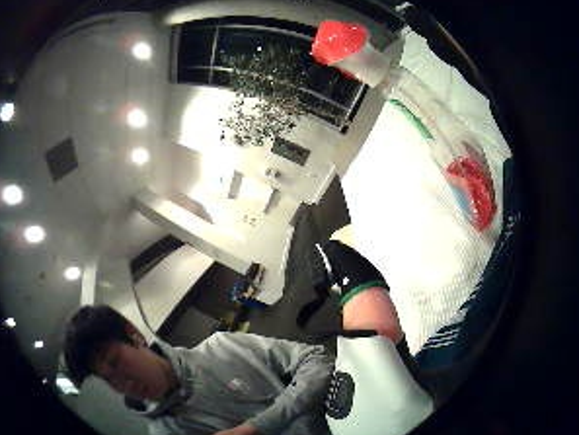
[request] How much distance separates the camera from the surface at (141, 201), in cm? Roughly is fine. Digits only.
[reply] 226
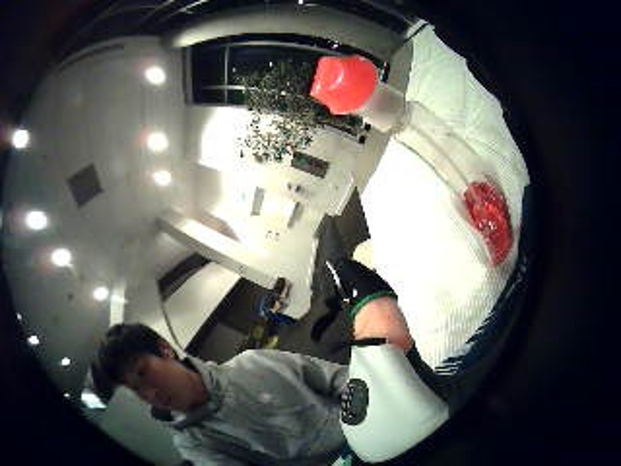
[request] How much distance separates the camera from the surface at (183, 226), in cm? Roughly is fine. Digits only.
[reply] 301
